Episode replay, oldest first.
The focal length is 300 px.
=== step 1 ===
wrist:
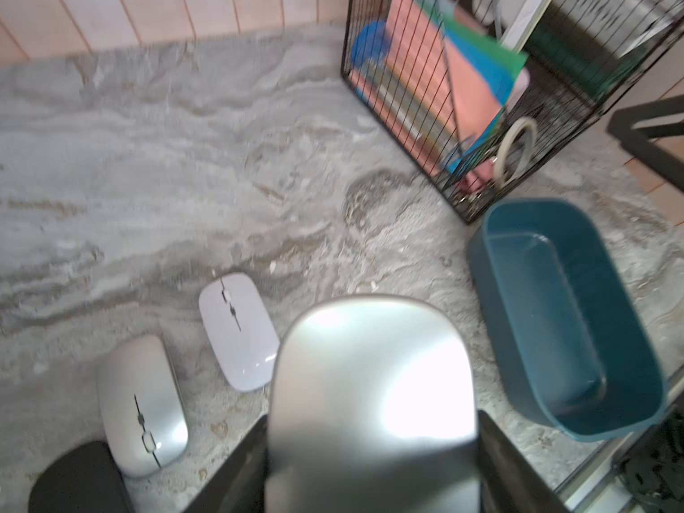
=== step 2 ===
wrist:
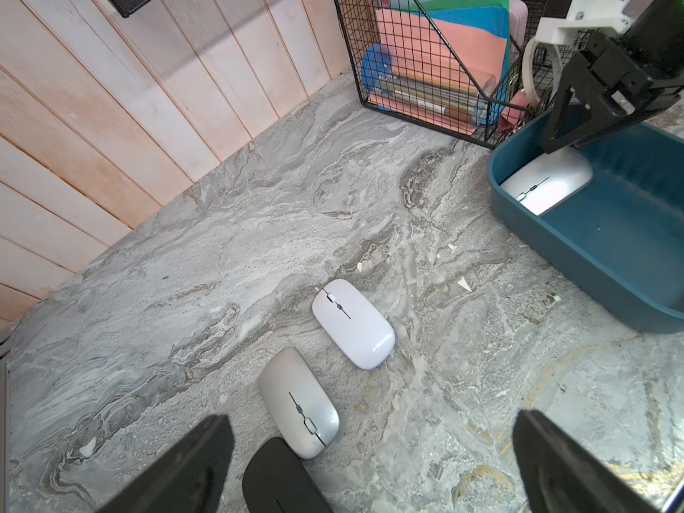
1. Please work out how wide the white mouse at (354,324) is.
The white mouse at (354,324) is approximately 2.3 inches in width.
